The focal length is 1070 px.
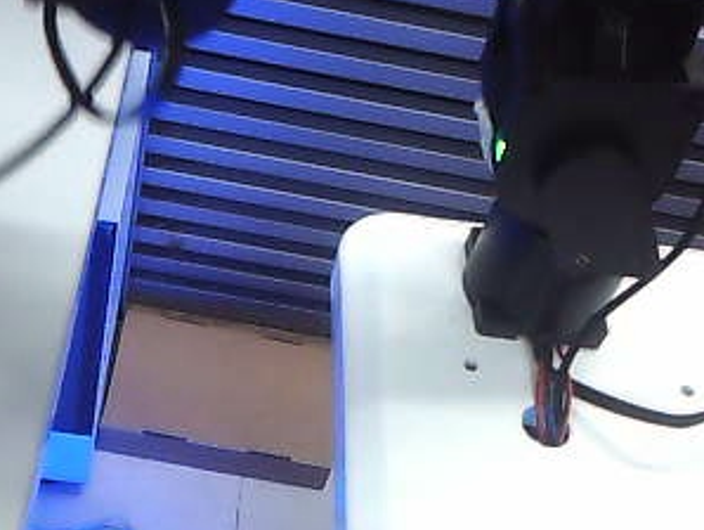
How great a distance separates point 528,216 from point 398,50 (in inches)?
26.57

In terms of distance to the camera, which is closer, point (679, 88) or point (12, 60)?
point (679, 88)

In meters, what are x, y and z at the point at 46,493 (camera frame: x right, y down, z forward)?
(-0.350, 0.262, 1.207)

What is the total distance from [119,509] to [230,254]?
1.059 ft

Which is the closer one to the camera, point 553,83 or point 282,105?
point 553,83

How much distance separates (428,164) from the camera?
44.97 inches

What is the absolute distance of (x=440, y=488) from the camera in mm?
420

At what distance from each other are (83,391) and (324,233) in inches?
12.95

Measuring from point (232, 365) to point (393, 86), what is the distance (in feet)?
1.464

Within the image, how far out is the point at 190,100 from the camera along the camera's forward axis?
3.549ft

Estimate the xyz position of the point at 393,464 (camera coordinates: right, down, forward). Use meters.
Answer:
(0.016, 0.077, 0.422)

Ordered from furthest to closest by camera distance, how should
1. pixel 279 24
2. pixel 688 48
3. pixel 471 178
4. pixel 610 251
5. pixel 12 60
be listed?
pixel 471 178 → pixel 279 24 → pixel 12 60 → pixel 610 251 → pixel 688 48

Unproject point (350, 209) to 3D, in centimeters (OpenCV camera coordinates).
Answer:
(-0.1, -6.2, 120.4)

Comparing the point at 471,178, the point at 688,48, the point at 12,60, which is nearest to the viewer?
the point at 688,48

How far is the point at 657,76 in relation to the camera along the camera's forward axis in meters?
0.348

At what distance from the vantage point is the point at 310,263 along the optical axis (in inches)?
50.41

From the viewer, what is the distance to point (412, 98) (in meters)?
1.077

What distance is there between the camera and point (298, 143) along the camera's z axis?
1129mm

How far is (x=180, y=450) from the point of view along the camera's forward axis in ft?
4.139

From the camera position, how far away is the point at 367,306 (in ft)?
1.539

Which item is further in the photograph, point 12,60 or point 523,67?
point 12,60

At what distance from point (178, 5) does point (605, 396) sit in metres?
0.249

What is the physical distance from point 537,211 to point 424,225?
0.129 m
